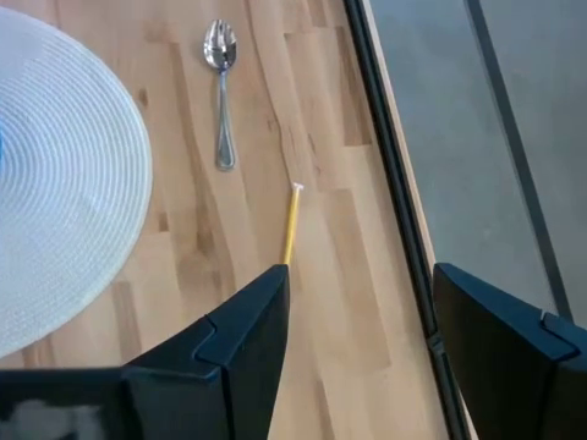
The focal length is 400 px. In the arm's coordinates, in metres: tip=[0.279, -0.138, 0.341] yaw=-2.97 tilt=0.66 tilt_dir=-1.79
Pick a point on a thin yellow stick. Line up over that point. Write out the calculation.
Thin yellow stick: at (295, 185)
Where the gripper would land: (250, 309)
Error right in the image: about 0.046 m
Error up in the image: about 0.146 m
Image right, in the arm's axes = (cos(yaw), sin(yaw)) = (cos(-2.97), sin(-2.97)) = (-0.985, -0.171)
Image up, in the arm's axes = (-sin(yaw), cos(yaw)) = (0.171, -0.985)
Move = error right * image right + error up * image up = 0.046 * (-0.985, -0.171) + 0.146 * (0.171, -0.985) = (-0.020, -0.152) m
Goal = tip + move = (0.279, -0.138) + (-0.020, -0.152) = (0.259, -0.290) m
Distance to move = sqrt((-0.020)^2 + (-0.152)^2) = 0.153 m
Lined up to begin with (within 0.02 m)? 0.153 >= 0.02, so no
